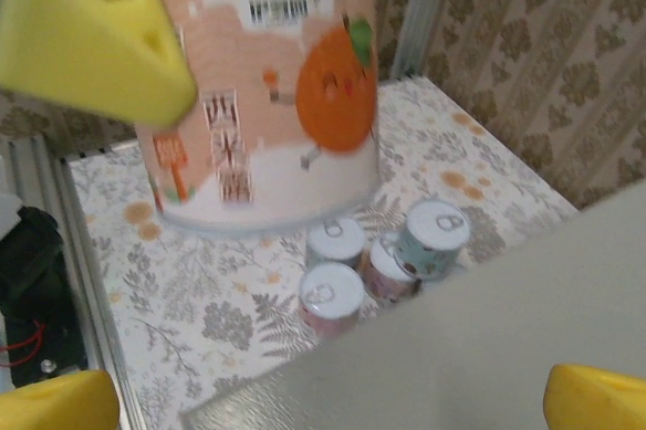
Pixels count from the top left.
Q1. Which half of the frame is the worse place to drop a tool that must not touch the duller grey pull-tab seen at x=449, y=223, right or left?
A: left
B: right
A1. B

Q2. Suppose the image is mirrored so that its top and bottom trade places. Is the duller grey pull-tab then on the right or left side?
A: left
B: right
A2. B

